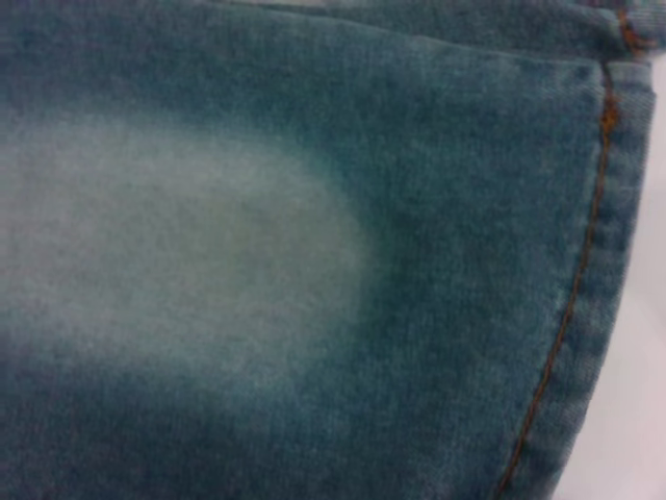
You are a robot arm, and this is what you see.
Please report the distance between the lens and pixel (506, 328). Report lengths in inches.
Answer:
I'd estimate 7.8 inches.
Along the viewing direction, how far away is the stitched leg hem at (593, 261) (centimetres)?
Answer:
It's about 20.1 centimetres away.
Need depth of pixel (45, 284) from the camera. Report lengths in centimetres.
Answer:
Roughly 22.7 centimetres from the viewpoint.
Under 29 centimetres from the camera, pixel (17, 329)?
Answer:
Yes.
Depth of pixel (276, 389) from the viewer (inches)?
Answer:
Maybe 8.0 inches.
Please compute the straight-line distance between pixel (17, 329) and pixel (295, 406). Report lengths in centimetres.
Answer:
Around 10.4 centimetres.
